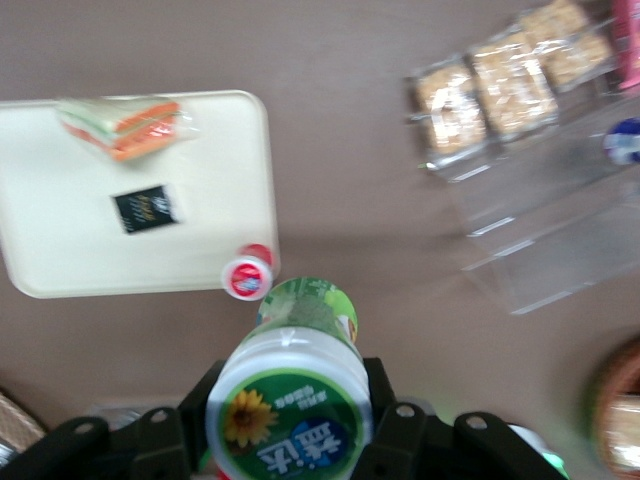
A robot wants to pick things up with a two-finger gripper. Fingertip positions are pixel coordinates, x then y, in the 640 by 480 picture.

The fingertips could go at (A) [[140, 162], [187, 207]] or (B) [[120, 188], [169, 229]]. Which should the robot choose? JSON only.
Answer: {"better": "B", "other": "slips"}

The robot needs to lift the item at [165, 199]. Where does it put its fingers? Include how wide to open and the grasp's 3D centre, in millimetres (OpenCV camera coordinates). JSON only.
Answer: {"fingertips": [[142, 180], [160, 232]], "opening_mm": 74, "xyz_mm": [-238, -46, 528]}

